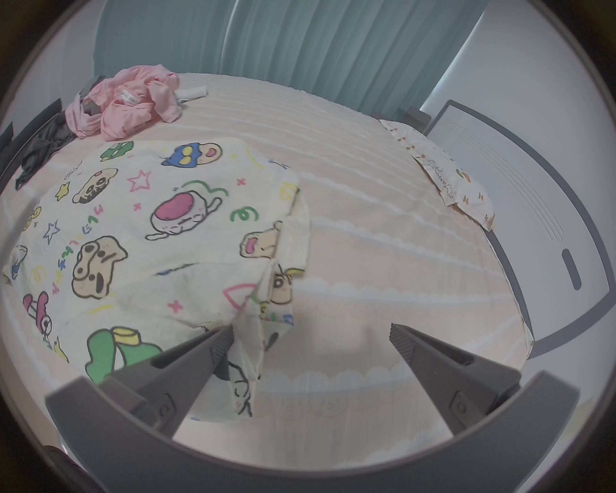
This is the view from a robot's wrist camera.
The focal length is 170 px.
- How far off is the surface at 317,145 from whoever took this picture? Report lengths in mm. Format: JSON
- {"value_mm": 304}
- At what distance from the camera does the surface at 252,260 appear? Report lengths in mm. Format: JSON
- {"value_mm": 111}
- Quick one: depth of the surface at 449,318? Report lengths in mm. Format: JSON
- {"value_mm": 173}
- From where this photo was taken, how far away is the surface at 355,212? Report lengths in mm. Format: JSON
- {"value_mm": 215}
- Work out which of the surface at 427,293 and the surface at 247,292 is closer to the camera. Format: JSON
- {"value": "surface at 247,292"}
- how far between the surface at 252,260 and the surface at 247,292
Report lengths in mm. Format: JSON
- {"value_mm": 23}
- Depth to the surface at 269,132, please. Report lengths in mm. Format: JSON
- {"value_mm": 277}
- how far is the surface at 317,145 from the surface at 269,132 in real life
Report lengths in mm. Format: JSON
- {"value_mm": 98}
